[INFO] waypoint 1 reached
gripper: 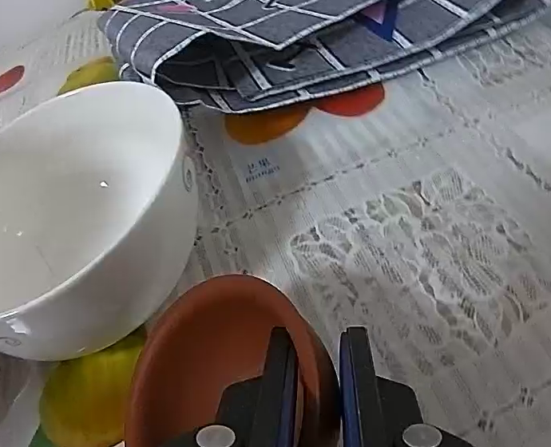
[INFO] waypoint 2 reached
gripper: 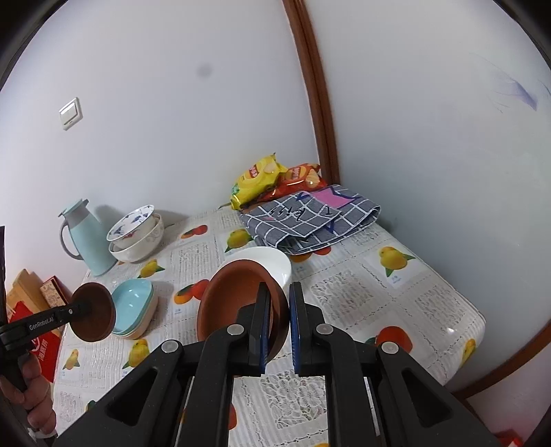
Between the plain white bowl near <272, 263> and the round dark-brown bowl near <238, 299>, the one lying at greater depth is the plain white bowl.
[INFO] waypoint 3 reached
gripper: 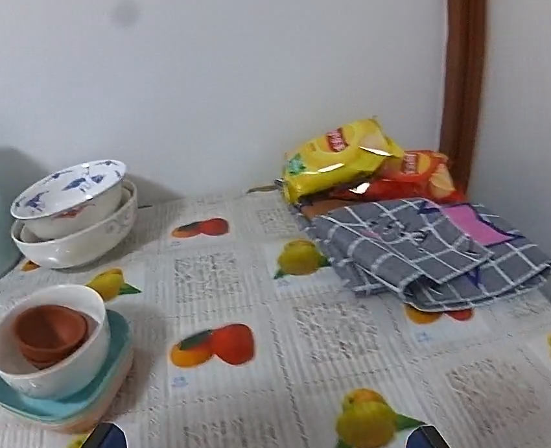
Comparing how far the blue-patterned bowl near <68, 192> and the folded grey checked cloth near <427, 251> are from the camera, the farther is the blue-patterned bowl.
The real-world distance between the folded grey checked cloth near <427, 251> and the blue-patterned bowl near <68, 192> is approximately 21.2 in.
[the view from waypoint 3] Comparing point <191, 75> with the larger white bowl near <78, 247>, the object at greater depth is point <191, 75>.
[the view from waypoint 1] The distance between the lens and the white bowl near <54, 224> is 8.6 in.
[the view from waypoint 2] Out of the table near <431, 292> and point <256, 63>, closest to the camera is the table near <431, 292>.
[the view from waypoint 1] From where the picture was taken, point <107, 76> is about 13.2 in away.
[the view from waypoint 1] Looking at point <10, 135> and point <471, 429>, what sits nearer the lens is point <471, 429>.
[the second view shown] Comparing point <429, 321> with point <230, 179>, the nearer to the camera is point <429, 321>.
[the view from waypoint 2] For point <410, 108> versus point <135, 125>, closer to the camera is point <410, 108>.
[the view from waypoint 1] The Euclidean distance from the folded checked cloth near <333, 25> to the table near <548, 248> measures 6.9 in.
